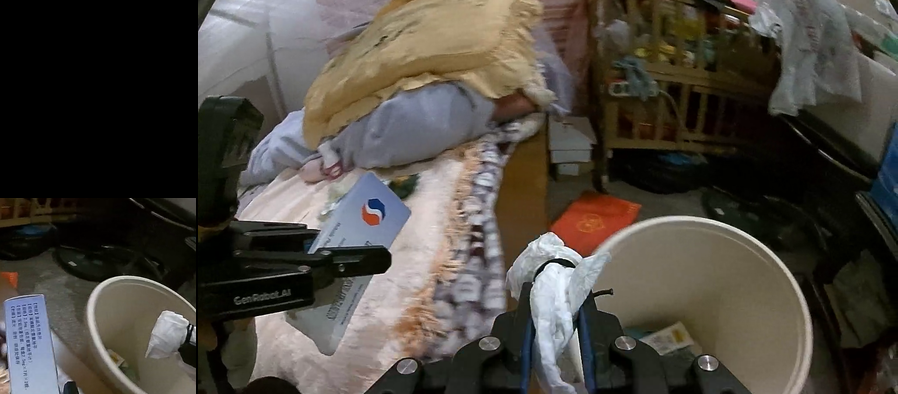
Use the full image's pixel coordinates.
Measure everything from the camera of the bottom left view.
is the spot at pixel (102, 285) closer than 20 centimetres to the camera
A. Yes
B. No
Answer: B
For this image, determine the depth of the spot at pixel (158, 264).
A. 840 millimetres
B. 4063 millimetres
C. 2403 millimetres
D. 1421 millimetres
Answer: D
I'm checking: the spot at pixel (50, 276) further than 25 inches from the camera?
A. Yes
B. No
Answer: A
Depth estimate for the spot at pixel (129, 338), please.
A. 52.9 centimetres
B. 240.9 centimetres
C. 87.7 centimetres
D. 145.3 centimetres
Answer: A
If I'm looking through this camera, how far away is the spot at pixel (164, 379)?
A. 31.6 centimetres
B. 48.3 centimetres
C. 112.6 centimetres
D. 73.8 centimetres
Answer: B
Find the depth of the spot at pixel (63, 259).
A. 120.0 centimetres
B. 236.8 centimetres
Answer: A
